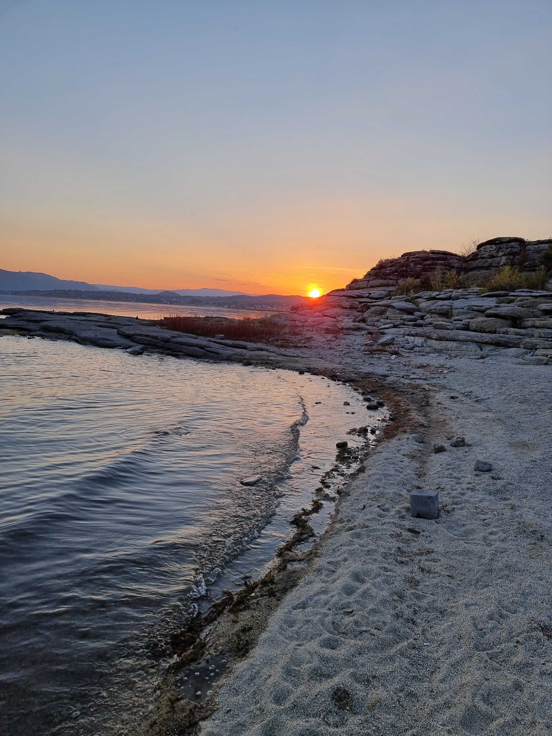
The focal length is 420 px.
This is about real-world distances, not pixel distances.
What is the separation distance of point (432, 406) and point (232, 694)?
10.8 m

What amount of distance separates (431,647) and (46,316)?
36236mm

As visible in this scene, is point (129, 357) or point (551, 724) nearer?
point (551, 724)

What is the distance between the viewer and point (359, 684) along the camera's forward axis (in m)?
3.02

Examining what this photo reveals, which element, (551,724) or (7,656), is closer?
(551,724)

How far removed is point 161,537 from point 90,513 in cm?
129

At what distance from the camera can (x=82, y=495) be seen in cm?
642

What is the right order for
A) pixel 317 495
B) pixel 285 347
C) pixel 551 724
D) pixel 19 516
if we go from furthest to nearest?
pixel 285 347 → pixel 317 495 → pixel 19 516 → pixel 551 724

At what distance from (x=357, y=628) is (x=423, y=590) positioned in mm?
958

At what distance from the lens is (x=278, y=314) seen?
1545 inches

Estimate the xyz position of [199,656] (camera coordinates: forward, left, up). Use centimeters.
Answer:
(357, 66, -248)

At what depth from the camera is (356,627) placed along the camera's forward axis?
368cm

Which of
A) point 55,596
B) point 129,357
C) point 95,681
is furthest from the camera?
point 129,357

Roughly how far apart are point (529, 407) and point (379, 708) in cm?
1037

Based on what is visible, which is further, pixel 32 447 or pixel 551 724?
pixel 32 447

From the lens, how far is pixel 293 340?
2778cm

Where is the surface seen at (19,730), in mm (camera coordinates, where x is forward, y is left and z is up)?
(2818, 1741, -2456)

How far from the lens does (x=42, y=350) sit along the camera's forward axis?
21.7 meters

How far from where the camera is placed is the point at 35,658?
3.46 m

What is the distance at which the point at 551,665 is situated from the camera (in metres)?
3.04

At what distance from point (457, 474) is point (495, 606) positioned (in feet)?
11.8

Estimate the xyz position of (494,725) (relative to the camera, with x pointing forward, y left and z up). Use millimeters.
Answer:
(2590, -1361, -2228)

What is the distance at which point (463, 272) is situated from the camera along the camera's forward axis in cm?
3641
